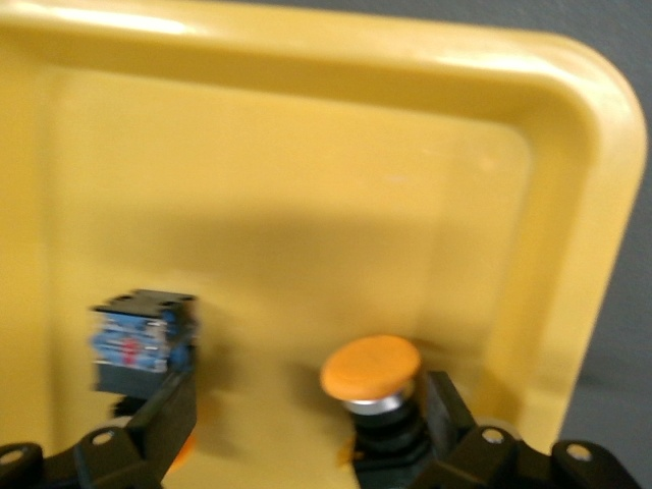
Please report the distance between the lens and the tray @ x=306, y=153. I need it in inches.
Approximately 6.4 inches
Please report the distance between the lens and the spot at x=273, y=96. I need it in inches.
Approximately 6.3 inches
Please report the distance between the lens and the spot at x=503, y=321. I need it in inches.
Approximately 6.3 inches
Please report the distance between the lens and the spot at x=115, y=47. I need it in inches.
Approximately 5.9 inches
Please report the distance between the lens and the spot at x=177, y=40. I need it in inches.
Approximately 5.4 inches
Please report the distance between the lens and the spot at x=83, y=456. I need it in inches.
Approximately 3.9 inches
